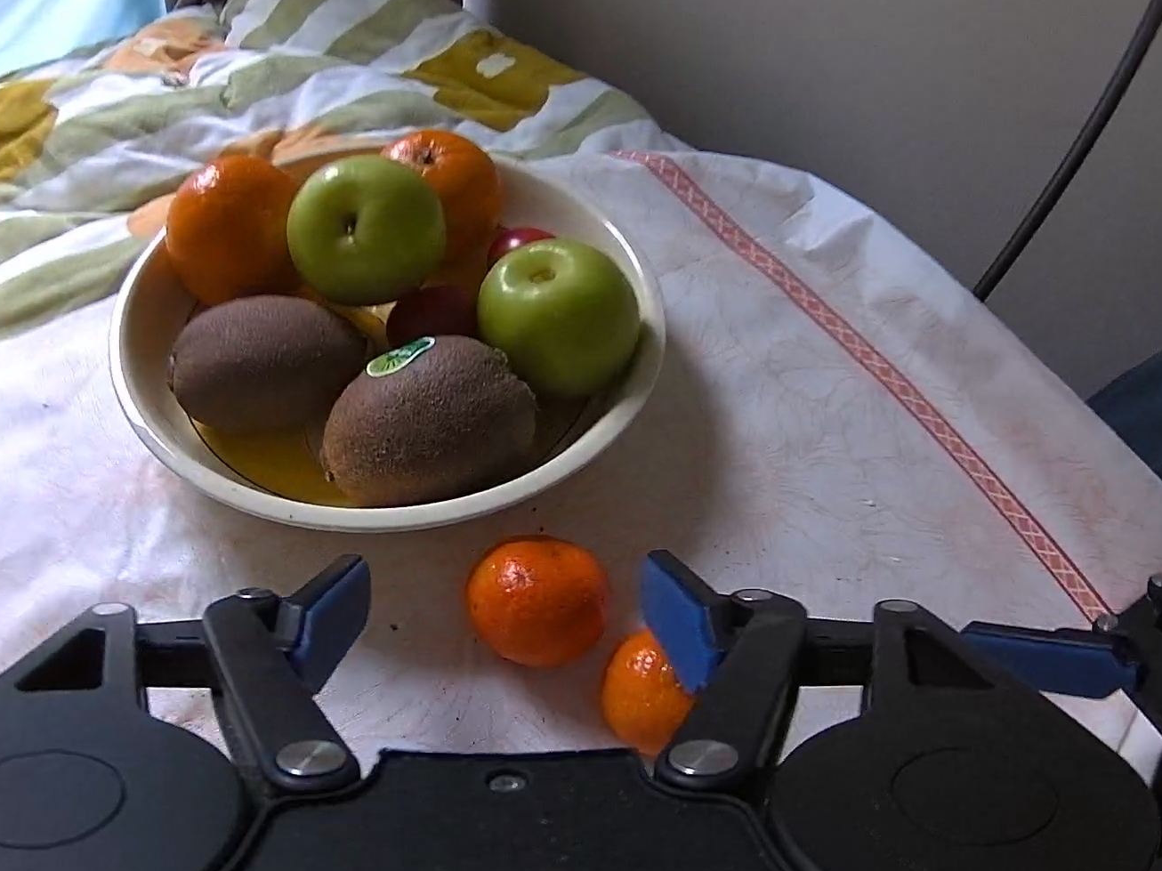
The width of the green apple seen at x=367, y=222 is 5.3 centimeters.
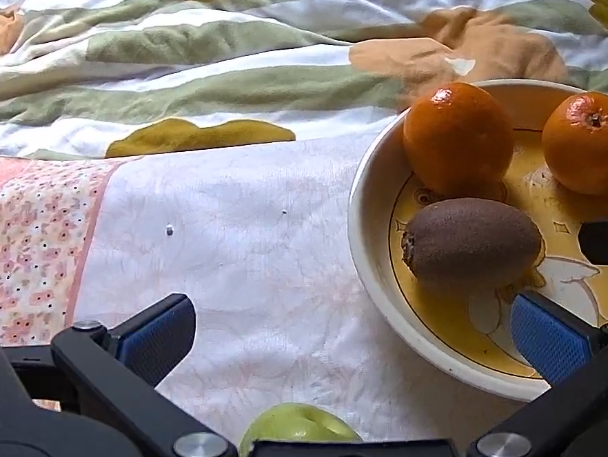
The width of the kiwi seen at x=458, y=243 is 4.3 centimeters.
